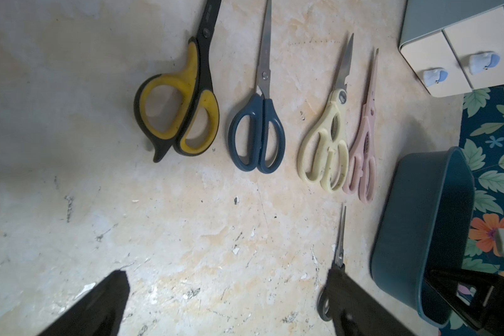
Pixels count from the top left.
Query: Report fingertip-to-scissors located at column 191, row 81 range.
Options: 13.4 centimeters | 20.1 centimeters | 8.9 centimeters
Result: 13.4 centimeters
